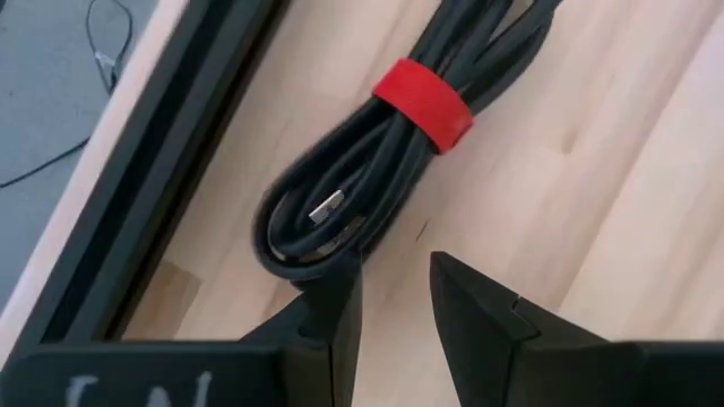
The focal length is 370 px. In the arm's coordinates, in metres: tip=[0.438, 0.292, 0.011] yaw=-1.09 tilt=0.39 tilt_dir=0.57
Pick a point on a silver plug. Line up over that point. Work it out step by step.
Silver plug: pixel (328, 208)
Where the gripper would land: (397, 267)
Gap right in the picture ≈ -0.021 m
Gap up in the picture ≈ 0.019 m
Picture right, in the arm's axes = (cos(yaw), sin(yaw)) = (cos(-1.09), sin(-1.09)) = (0.462, -0.887)
Picture up, in the arm's axes = (-sin(yaw), cos(yaw)) = (0.887, 0.462)
Move = gap right · picture right + gap up · picture up = -0.021 · (0.462, -0.887) + 0.019 · (0.887, 0.462) = (0.007, 0.027) m
Goal = tip + move = (0.438, 0.292) + (0.007, 0.027) = (0.445, 0.319) m
Length of the move = √(0.007² + 0.027²) = 0.028 m
Already lined up (within 0.02 m)? 0.028 ≥ 0.02, so no
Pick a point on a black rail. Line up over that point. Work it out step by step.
Black rail: pixel (170, 147)
Where the gripper would land: (397, 267)
Gap right in the picture ≈ -0.063 m
Gap up in the picture ≈ 0.035 m
Picture right, in the arm's axes = (cos(yaw), sin(yaw)) = (cos(-1.09), sin(-1.09)) = (0.462, -0.887)
Picture up, in the arm's axes = (-sin(yaw), cos(yaw)) = (0.887, 0.462)
Move = gap right · picture right + gap up · picture up = -0.063 · (0.462, -0.887) + 0.035 · (0.887, 0.462) = (0.002, 0.072) m
Goal = tip + move = (0.438, 0.292) + (0.002, 0.072) = (0.440, 0.364) m
Length of the move = √(0.002² + 0.072²) = 0.072 m
Already lined up (within 0.02 m)? 0.072 ≥ 0.02, so no
